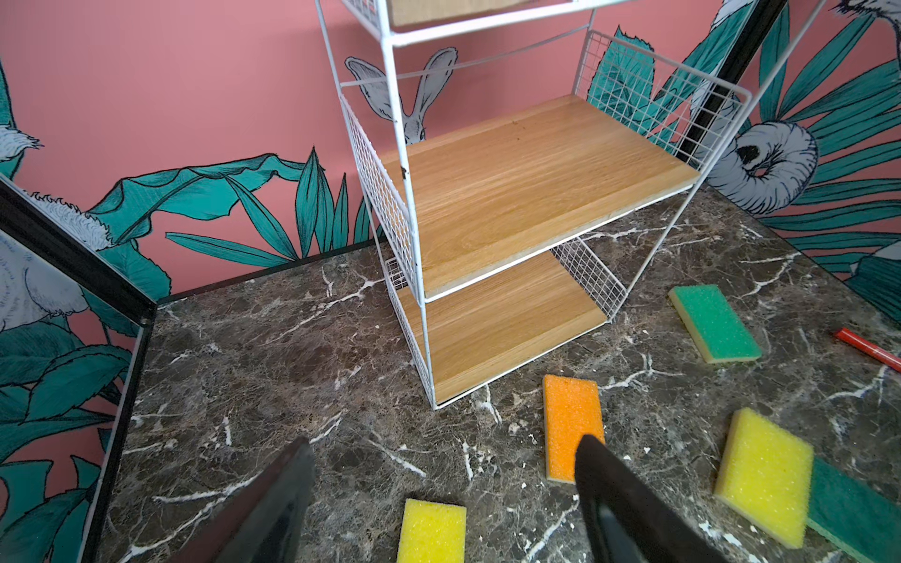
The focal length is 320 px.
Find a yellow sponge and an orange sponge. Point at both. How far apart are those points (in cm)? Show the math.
Yellow sponge: pixel (767, 460), depth ≈ 36.3 cm
Orange sponge: pixel (570, 395), depth ≈ 41.6 cm
Difference across the image ≈ 21.1 cm
Depth difference = 41.6 - 36.3 = 5.3 cm
Distance = √(difference across the image² + depth difference²) = √(21.1² + 5.3²) = 21.8 cm
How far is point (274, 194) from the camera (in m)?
0.528
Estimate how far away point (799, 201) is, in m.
0.609
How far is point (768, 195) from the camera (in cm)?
65.6
